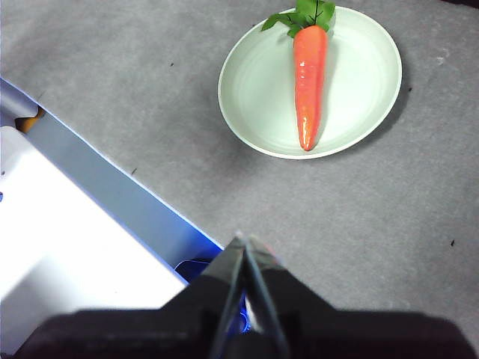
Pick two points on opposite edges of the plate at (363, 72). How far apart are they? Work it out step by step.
Actual size ~ 19.6 cm
Opposite edges: (219, 103), (401, 67)
Size in pixels = sqrt((401 - 219)**2 + (103 - 67)**2) = 186 px
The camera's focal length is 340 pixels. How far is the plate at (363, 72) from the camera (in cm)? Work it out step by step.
Depth = focal length * actual size / size in pixels = 340 * 19.6 / 186 = 35.8 cm
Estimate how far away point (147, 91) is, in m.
0.455
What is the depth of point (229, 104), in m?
0.404
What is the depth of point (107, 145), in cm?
43.7
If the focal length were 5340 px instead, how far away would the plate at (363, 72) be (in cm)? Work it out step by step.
Depth = focal length * actual size / size in pixels = 5340 * 19.6 / 186 = 562.7 cm
